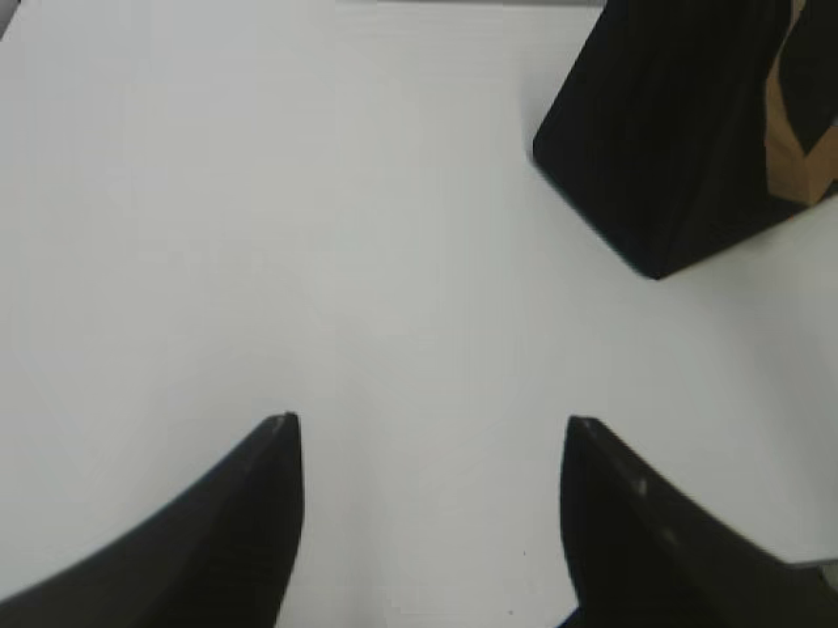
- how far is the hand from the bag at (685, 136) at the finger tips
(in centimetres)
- 35.5 centimetres
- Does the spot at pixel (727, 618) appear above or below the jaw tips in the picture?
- below
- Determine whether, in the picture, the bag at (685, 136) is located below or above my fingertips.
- above
